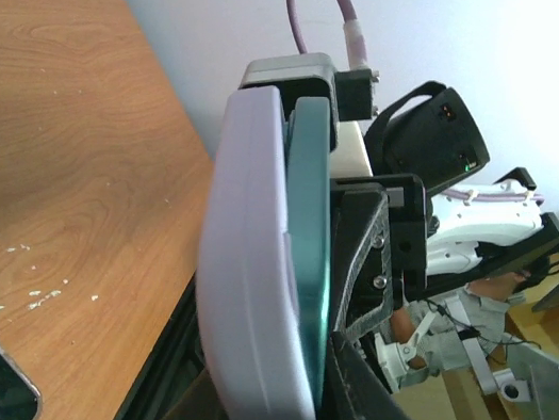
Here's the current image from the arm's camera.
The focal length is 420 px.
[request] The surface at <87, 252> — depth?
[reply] 37.2cm.
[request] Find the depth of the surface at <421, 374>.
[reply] 144.1cm.
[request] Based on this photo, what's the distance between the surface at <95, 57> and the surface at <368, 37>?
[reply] 42.7cm.
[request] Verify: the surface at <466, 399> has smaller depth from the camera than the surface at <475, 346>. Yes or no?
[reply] No.
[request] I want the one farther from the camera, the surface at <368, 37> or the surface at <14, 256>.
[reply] The surface at <368, 37>.
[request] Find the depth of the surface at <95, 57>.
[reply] 51.3cm.
